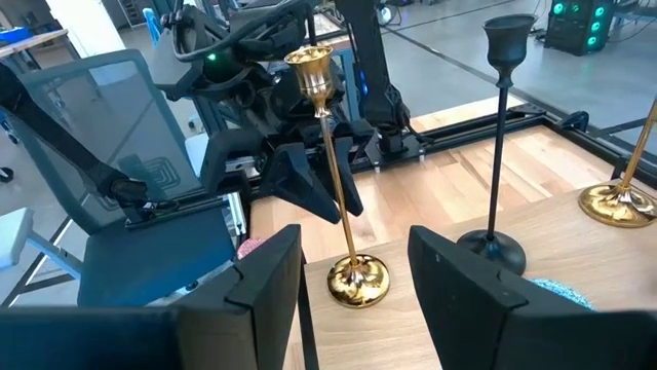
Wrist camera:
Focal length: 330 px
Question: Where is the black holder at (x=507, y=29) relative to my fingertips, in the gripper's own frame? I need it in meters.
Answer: right by 0.106, up by 0.074, forward by 0.141

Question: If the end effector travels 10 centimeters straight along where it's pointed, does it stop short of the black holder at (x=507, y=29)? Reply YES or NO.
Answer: YES

